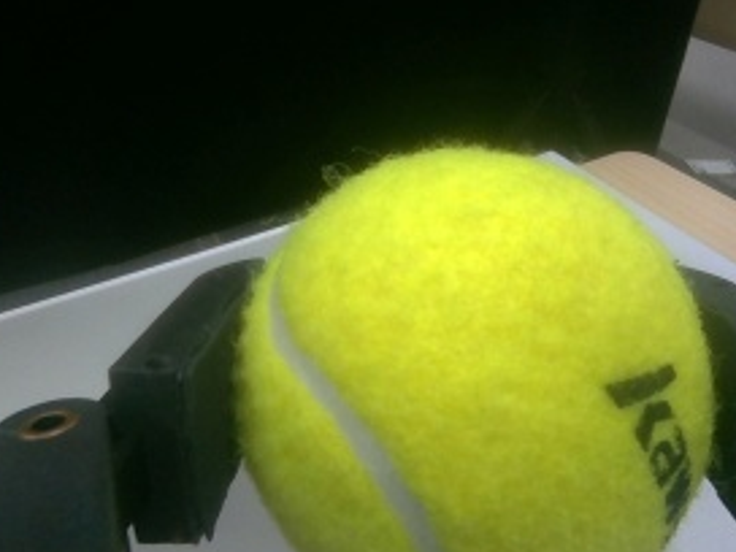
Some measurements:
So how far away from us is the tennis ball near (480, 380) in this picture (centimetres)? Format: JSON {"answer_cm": 5.9}
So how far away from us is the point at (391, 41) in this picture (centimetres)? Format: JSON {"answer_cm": 115.1}
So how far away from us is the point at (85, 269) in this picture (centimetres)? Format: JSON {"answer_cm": 125.4}
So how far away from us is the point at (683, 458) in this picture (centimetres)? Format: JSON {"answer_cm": 6.7}
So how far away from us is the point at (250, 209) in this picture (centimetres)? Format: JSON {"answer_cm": 130.6}
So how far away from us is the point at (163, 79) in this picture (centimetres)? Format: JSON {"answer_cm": 103.4}
